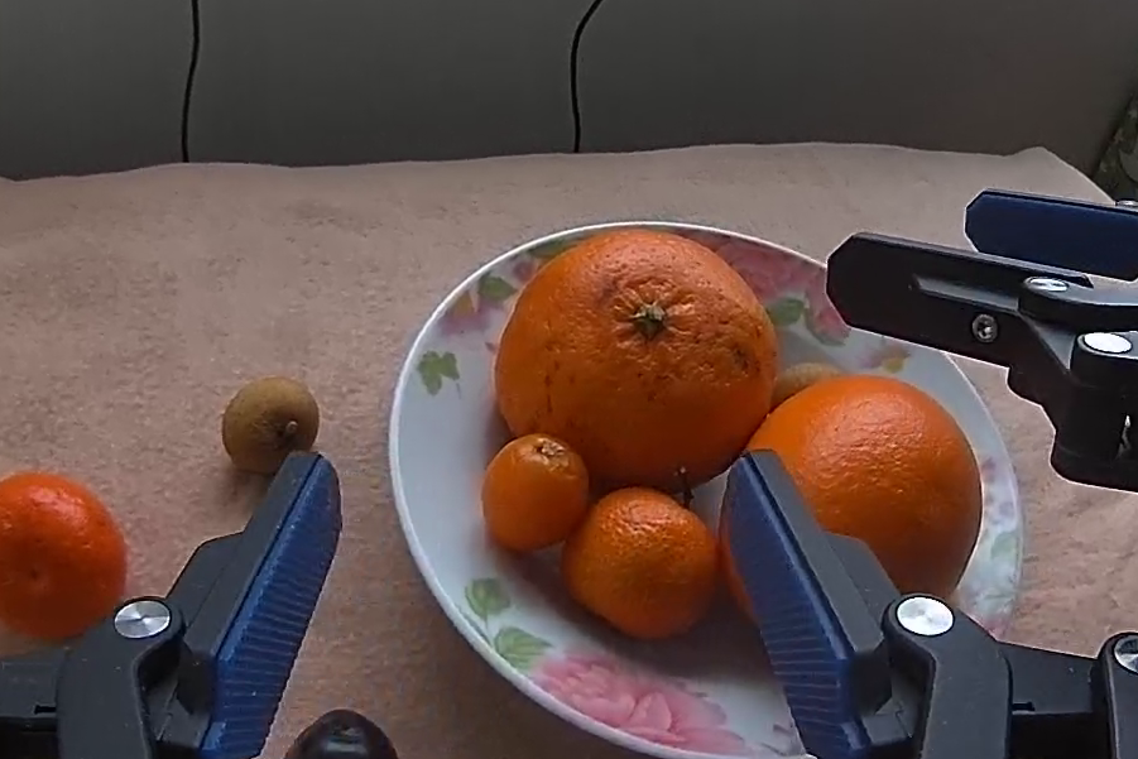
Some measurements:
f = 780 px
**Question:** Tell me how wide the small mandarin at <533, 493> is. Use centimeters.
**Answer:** 2.5

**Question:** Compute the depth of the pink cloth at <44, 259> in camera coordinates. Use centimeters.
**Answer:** 24.4

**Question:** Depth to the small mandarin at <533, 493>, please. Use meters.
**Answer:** 0.165

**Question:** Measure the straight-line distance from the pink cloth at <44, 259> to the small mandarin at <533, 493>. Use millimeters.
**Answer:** 203

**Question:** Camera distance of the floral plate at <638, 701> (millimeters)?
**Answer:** 142

